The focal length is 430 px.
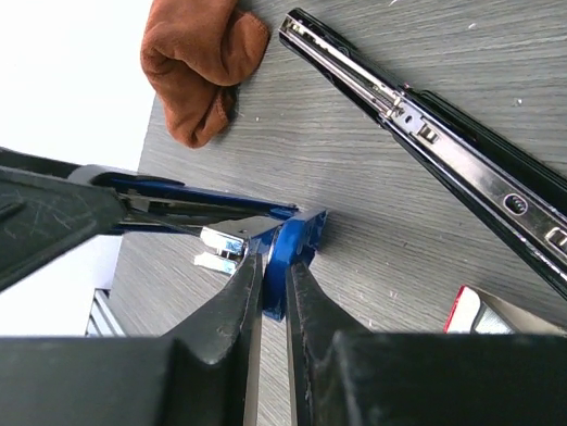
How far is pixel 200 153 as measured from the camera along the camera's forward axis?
45.8cm

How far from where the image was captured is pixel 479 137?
0.191 m

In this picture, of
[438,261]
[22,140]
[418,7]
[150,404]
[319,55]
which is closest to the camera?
[150,404]

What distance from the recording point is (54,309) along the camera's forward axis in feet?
2.150

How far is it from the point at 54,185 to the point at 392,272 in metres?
0.172

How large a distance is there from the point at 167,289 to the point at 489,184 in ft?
1.226

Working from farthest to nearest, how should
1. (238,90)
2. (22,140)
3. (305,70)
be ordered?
1. (22,140)
2. (238,90)
3. (305,70)

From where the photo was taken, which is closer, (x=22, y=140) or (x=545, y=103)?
(x=545, y=103)

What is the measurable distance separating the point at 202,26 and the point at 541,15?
25.5cm

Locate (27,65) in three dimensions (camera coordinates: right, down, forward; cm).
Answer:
(-33.2, -19.1, 54.8)

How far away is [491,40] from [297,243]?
6.15 inches

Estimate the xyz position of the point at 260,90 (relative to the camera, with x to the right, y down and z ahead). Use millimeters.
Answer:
(-21, -109, 380)

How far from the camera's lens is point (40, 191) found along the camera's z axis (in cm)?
15.8

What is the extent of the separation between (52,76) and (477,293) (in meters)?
0.589

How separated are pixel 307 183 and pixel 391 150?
74mm

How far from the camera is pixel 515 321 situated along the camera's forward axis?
18.0 cm

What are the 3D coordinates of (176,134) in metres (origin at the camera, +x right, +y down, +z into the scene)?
(-0.102, -0.075, 0.408)

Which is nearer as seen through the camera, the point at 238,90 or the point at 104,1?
the point at 238,90

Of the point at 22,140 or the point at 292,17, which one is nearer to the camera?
the point at 292,17

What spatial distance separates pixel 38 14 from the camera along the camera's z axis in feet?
1.777

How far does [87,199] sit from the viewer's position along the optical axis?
0.165 m

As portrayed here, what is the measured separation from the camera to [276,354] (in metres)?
0.304

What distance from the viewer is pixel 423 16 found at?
24.8 centimetres
